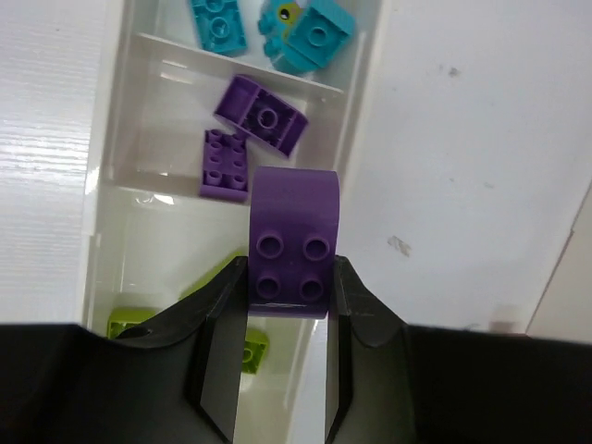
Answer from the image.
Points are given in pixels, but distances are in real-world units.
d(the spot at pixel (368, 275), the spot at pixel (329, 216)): 241 millimetres
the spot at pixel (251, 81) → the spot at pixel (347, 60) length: 64 millimetres
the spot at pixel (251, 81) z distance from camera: 237 millimetres
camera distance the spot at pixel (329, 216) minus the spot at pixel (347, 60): -108 millimetres
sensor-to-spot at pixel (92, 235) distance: 189 millimetres
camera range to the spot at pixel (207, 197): 237 millimetres
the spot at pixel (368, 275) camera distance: 354 millimetres
